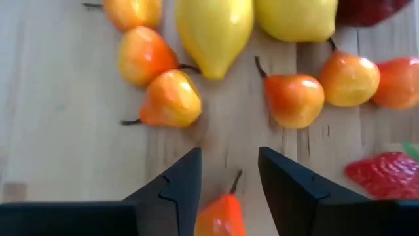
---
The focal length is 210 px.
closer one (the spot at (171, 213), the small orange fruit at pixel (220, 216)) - the spot at (171, 213)
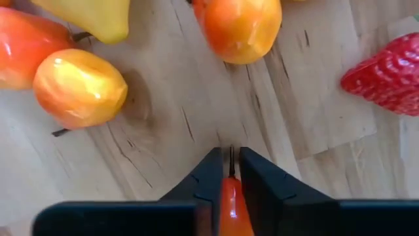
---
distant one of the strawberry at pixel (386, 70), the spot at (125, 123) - the spot at (125, 123)
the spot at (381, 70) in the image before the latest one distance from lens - 12.5 cm
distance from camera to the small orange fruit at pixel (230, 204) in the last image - 9.4 cm
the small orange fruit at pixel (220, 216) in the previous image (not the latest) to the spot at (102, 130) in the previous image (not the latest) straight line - 8.6 cm
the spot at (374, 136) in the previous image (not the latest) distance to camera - 14.0 cm
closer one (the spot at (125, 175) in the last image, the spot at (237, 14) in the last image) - the spot at (237, 14) in the last image
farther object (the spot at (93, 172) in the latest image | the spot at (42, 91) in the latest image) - the spot at (93, 172) in the latest image
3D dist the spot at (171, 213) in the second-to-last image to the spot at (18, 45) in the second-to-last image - 15.1 cm
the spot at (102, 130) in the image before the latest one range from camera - 12.9 cm
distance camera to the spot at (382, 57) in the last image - 8.5 cm
